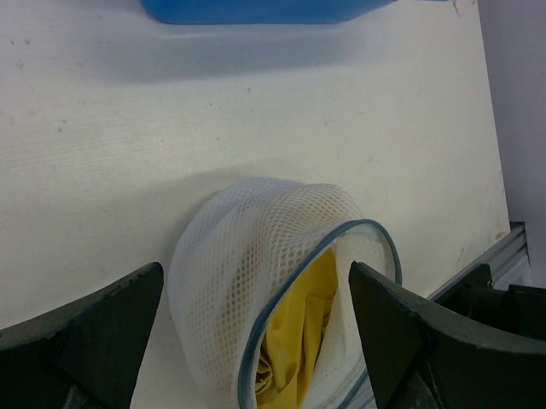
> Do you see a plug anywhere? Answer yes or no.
No.
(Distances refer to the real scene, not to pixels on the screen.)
> how far is it the point at (388, 22) to the point at (501, 41)
Roughly 346 mm.
